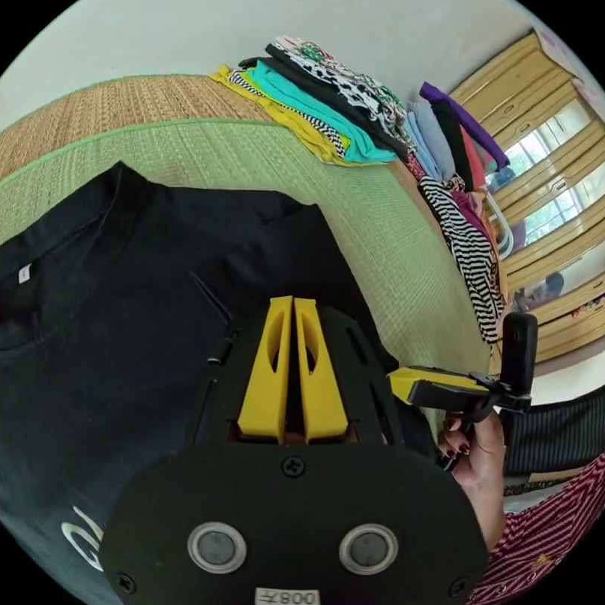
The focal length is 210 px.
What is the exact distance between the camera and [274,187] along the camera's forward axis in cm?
26.1

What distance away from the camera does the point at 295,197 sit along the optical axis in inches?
10.68

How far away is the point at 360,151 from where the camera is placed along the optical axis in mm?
315

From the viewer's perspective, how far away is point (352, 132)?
294 millimetres

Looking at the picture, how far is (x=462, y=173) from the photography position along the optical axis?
2.018 ft

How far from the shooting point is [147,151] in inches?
7.11
